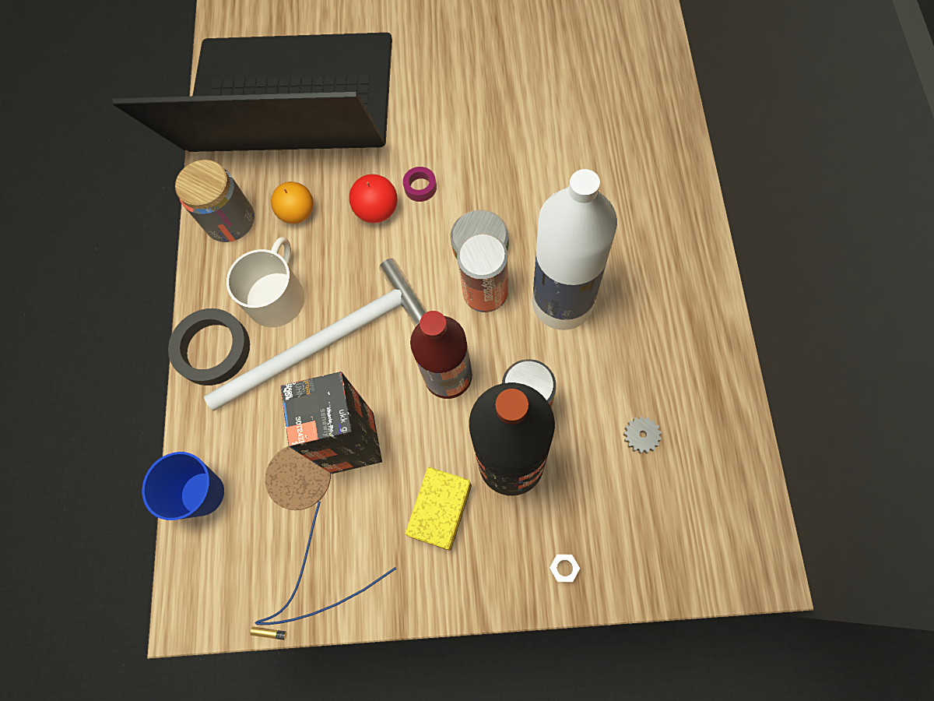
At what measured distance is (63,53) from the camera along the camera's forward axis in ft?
6.82

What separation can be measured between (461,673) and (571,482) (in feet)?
2.50

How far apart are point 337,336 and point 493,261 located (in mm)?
254

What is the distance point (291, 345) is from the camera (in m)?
1.00

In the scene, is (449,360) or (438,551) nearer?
(449,360)

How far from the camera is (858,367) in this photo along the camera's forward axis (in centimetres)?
69.5

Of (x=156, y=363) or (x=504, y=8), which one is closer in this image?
(x=504, y=8)

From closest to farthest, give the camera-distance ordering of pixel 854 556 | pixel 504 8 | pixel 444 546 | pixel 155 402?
pixel 854 556 < pixel 444 546 < pixel 504 8 < pixel 155 402

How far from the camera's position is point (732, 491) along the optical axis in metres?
0.90

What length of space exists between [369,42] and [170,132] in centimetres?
36.2

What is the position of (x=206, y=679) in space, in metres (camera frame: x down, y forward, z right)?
(0.709, 1.486, -0.561)

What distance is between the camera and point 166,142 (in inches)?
76.79

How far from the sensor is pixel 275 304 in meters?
0.95

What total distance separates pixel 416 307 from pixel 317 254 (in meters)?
0.19

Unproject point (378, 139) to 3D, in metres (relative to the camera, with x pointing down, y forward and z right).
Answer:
(-0.325, 1.063, -0.136)

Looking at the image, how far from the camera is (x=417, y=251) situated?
1.04m

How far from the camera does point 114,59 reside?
2.06 metres
